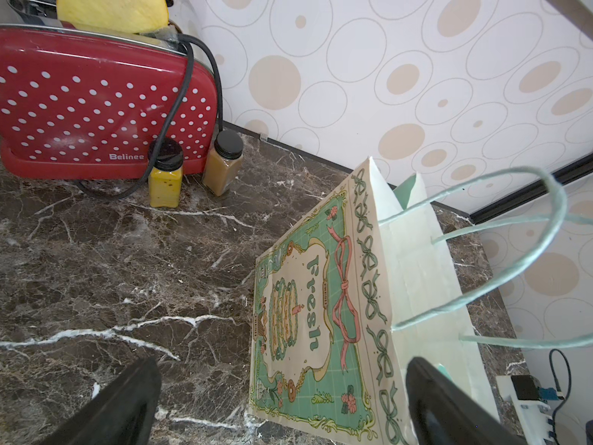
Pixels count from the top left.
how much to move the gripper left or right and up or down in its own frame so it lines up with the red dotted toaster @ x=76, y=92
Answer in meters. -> 0.215 m left, then 0.086 m up
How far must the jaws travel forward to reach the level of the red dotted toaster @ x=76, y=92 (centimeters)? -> 23.8 cm
